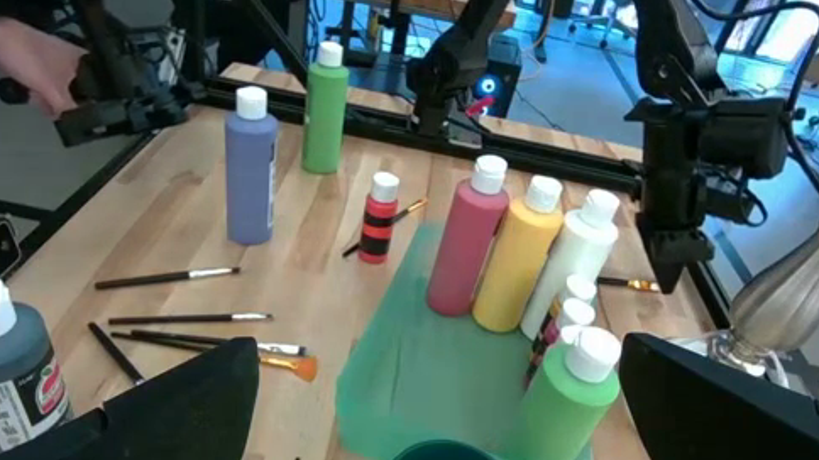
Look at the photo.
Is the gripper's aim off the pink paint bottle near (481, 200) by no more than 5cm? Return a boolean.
False
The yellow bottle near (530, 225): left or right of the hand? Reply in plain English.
The answer is right.
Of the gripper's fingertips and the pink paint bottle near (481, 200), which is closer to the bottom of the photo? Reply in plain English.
The gripper's fingertips are closer to the bottom edge than the pink paint bottle near (481, 200).
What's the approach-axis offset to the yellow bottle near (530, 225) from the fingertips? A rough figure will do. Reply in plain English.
About 36cm along the axis.
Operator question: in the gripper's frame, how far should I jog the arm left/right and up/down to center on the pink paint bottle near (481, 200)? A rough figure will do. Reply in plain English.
The gripper should go 6cm to the right and 6cm down.
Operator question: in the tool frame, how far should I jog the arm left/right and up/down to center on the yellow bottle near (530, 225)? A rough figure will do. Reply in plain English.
Aligning the claw with the yellow bottle near (530, 225) in the gripper's own frame takes 10cm to the right and 8cm down.
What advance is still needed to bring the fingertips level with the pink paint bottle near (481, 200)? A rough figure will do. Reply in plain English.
Still 37cm.
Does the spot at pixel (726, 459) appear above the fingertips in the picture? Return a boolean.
False.
